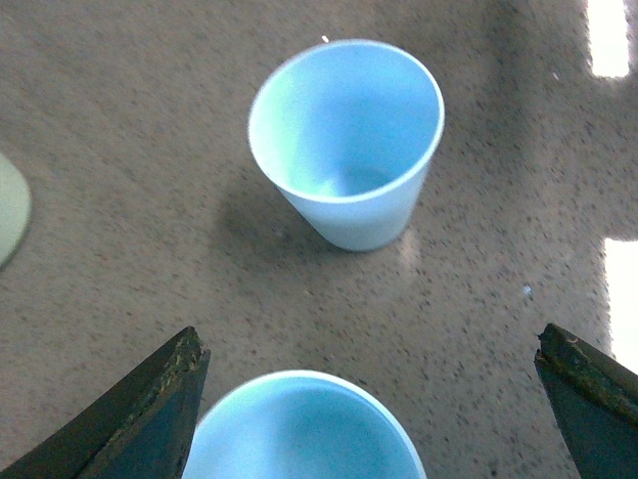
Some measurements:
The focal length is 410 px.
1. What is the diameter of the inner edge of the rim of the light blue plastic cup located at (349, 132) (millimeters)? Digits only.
70
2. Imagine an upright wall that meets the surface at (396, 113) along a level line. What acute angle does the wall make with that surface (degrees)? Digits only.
3
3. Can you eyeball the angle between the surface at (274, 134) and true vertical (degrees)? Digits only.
5
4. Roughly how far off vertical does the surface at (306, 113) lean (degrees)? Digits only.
5
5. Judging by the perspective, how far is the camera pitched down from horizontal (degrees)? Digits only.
66
